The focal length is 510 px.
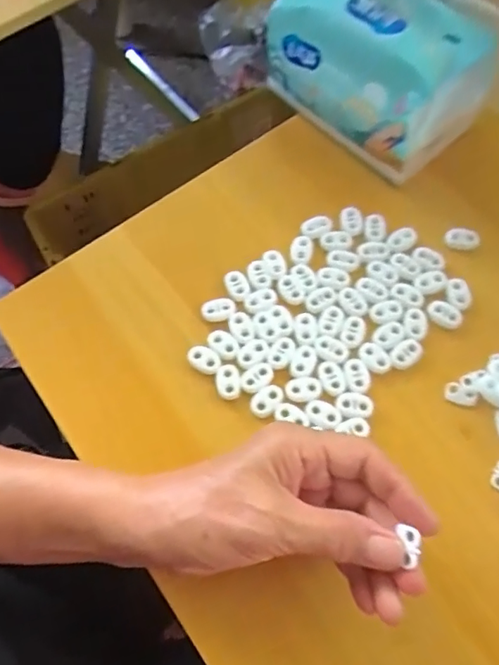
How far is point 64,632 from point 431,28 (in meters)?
0.472

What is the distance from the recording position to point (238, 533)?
229 millimetres

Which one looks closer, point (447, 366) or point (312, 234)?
point (447, 366)

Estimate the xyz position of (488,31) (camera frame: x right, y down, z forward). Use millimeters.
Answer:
(149, -188, 319)

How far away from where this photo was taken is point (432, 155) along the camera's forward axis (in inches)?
14.63

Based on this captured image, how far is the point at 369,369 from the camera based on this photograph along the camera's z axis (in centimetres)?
32.3

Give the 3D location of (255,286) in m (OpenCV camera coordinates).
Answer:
(0.004, -0.032, 0.346)

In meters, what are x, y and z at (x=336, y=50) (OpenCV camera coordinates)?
(0.060, -0.193, 0.349)

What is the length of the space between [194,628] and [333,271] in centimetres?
23.2

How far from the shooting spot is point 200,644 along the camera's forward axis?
0.271 m

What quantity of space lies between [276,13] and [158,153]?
1.444ft

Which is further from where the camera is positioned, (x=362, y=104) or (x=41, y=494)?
(x=362, y=104)

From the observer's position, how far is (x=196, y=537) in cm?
23.2

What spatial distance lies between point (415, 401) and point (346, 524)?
4.35 inches

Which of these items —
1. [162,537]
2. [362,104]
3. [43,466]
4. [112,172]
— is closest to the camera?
[162,537]

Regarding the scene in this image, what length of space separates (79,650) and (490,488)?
0.957 feet

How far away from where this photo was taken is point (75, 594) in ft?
1.162

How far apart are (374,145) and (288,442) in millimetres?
227

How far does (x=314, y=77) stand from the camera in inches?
14.49

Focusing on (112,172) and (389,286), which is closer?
(389,286)

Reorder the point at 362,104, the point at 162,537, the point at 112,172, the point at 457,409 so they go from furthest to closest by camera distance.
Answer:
the point at 112,172 → the point at 362,104 → the point at 457,409 → the point at 162,537

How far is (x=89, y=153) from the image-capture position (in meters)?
0.891

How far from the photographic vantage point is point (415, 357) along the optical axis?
0.324 metres
